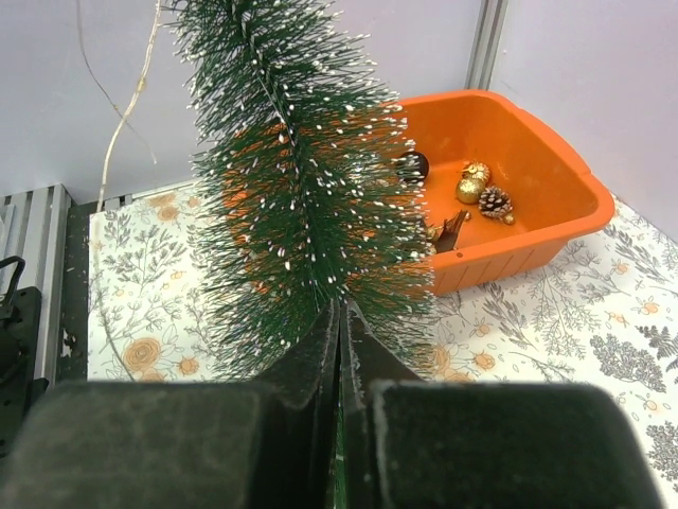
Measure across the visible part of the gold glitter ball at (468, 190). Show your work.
True size ≈ 3.7 cm
Opposite edges: (463, 202), (475, 178)
Size in the image = √((475 − 463)² + (202 − 178)²) = 27 px
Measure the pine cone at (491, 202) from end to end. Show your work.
True size ≈ 3.9 cm
Opposite edges: (479, 202), (511, 202)
Size in the image = 511 − 479 = 32 px
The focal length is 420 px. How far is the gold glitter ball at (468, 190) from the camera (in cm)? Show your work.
Depth = focal length × true size / size in the image = 420 × 3.7 / 27 = 57.6 cm
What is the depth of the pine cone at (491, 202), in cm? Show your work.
Depth = focal length × true size / size in the image = 420 × 3.9 / 32 = 51.2 cm
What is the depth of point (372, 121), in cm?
14.1
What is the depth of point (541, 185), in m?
0.499
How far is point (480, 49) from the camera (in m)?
0.714
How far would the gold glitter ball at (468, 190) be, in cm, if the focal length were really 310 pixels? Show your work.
Depth = focal length × true size / size in the image = 310 × 3.7 / 27 = 42.5 cm
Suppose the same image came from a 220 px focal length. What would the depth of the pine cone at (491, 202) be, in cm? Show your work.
Depth = focal length × true size / size in the image = 220 × 3.9 / 32 = 26.8 cm
